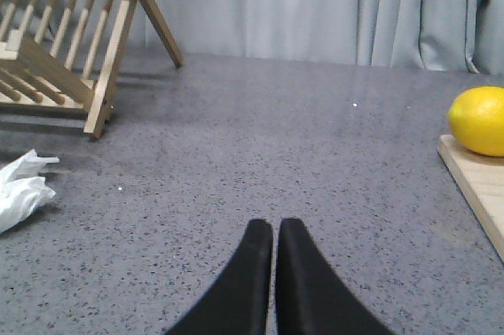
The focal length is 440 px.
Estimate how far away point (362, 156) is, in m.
0.444
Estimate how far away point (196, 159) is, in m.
0.418
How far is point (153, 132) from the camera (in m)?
0.471
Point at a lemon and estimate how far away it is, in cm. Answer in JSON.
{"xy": [493, 120], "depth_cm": 38.4}
